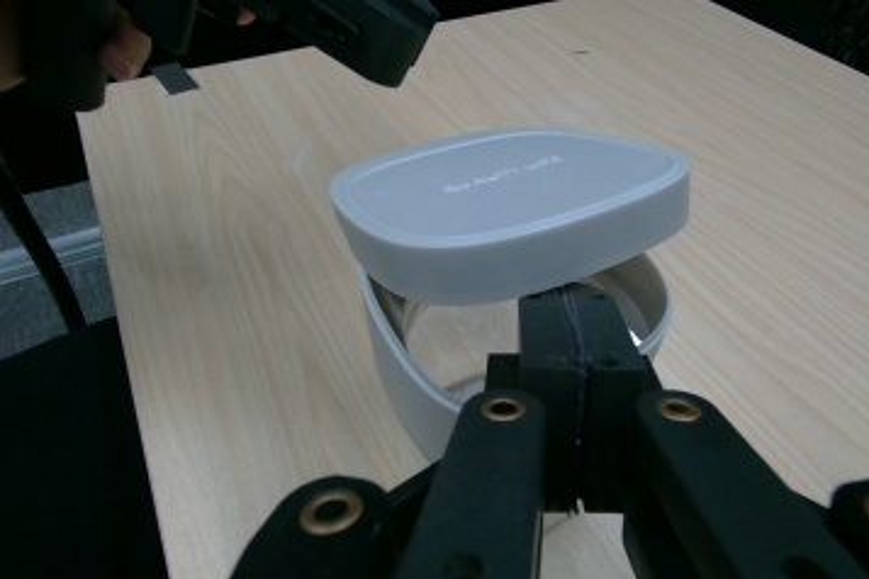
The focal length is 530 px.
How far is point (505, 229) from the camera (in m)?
0.095
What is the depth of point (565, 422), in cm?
7.9
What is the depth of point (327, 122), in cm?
36.9
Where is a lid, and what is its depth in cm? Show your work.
Pixel: (485, 215)
Opposite edges: (351, 244), (687, 177)
Size in the image = √((687 − 351)² + (244 − 177)²) = 343 px
Actual size ≈ 7.0 cm
Distance = focal length × actual size ÷ size in the image = 530 × 7.0 ÷ 343 = 10.8 cm
